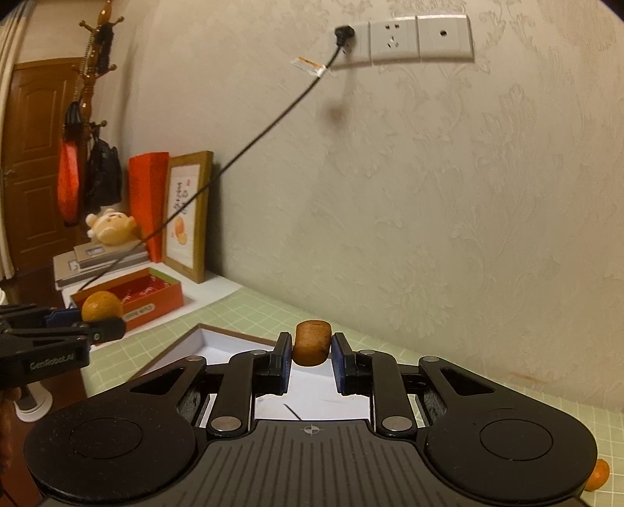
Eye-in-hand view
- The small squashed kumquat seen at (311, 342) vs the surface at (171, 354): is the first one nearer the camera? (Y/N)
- Y
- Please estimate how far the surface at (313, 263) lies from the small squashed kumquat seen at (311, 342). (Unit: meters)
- It comes to 0.465 meters.
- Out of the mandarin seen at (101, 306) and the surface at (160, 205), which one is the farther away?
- The surface at (160, 205) is farther.
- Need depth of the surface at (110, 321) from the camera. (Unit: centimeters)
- Somewhere near 19.5 centimeters.
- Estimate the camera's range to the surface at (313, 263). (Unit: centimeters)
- It's about 59.7 centimeters away.
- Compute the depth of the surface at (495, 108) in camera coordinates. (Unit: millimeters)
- I'd say 309 millimeters.
